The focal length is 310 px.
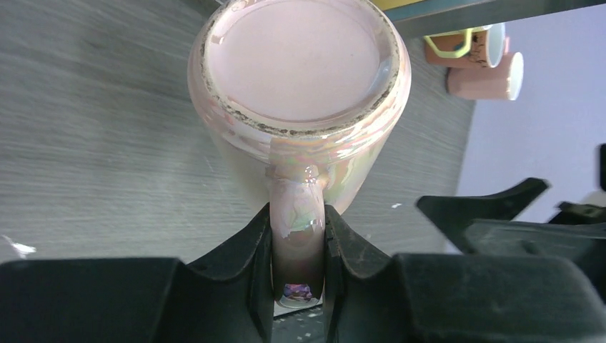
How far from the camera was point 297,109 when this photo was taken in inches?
4.03

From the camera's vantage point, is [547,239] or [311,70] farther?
[547,239]

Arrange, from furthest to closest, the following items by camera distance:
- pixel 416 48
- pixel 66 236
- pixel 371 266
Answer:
pixel 416 48 → pixel 66 236 → pixel 371 266

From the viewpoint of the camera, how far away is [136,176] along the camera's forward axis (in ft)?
0.82

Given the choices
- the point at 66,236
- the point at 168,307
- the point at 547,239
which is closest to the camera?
the point at 168,307

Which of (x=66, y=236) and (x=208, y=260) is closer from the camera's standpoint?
(x=208, y=260)

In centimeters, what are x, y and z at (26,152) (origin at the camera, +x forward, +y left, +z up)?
(20.2, 18.3, 1.4)

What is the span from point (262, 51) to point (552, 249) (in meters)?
0.21

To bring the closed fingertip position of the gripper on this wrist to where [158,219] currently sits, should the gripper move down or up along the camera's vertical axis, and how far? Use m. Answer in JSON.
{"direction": "down", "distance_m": 0.022}

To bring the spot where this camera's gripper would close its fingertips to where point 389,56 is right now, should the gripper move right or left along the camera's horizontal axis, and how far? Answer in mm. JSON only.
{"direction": "right", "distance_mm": 33}

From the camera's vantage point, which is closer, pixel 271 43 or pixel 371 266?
pixel 371 266

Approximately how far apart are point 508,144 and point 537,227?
631mm

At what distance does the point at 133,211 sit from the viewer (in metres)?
0.25

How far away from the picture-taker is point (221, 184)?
0.31 meters

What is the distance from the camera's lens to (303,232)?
0.344 ft

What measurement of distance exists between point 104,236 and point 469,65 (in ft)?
1.80

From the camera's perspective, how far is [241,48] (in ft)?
0.36

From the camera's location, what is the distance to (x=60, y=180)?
21.7 cm

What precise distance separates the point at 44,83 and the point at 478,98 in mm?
648

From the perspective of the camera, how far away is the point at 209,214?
302 millimetres

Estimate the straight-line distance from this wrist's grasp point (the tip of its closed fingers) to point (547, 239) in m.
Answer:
0.16

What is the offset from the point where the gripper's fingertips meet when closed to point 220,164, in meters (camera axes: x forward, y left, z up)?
(0.152, 0.078, 0.026)

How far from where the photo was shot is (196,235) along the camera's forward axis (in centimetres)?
29.5

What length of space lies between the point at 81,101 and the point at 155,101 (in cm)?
5.1

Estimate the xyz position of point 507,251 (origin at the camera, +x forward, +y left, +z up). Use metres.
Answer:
(0.191, -0.128, -0.049)

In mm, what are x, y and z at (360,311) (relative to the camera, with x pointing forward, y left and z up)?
(54, -10, -24)

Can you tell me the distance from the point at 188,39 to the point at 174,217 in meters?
0.16
